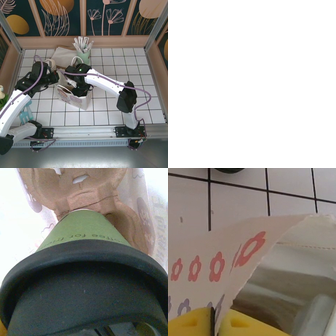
Between point (193, 198) and point (251, 249), which is nearer the lens? Answer: point (251, 249)
Between point (188, 199) and point (264, 215), which is nearer the lens? Answer: point (188, 199)
Between point (223, 334) and point (228, 279), which is nearer the lens? Answer: point (223, 334)
Say the depth of point (229, 271). Give it in millimeters. A rough figure will do. Answer: 104
Report the point-to-point distance between point (223, 334) and point (193, 198). Give it in millimeters. A rough figure will do. Answer: 314
How far is point (251, 249) away from point (264, 215) in millimeters? A rough figure will do. Answer: 335
